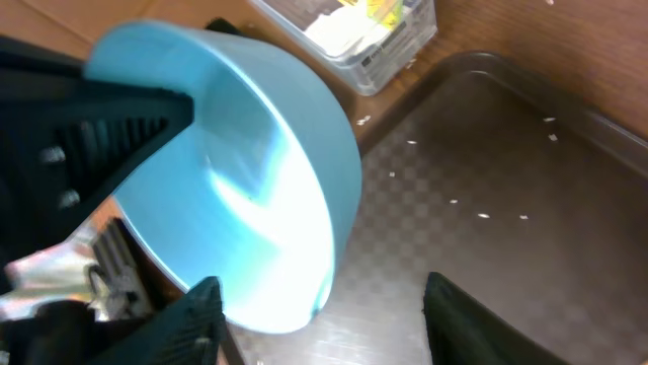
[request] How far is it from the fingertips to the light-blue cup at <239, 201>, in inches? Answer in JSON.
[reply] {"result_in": 3.7}
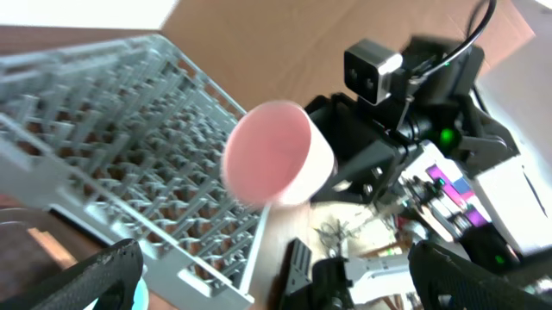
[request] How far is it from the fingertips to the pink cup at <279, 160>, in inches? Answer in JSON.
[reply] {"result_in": 4.2}
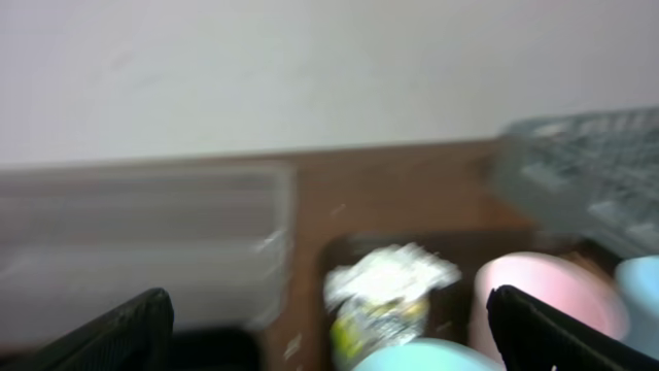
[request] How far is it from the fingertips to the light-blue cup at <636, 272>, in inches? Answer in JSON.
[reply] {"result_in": 10.2}
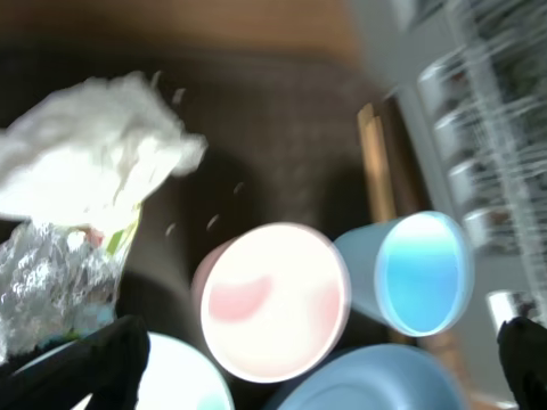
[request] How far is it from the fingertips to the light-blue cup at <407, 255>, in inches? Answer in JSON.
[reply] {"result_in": 7.4}
